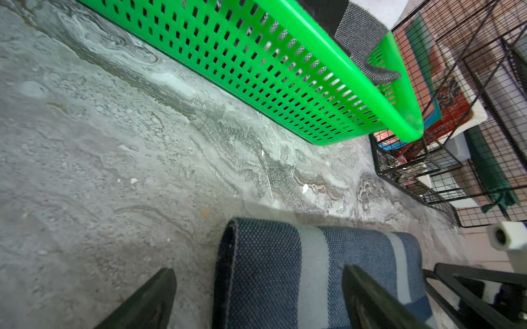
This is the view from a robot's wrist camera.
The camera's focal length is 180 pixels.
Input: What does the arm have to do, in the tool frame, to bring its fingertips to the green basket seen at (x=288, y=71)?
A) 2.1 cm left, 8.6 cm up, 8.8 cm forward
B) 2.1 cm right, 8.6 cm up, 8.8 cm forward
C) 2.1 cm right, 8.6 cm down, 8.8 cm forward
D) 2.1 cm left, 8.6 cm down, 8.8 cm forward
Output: B) 2.1 cm right, 8.6 cm up, 8.8 cm forward
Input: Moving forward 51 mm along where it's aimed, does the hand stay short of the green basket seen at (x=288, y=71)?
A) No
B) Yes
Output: B) Yes
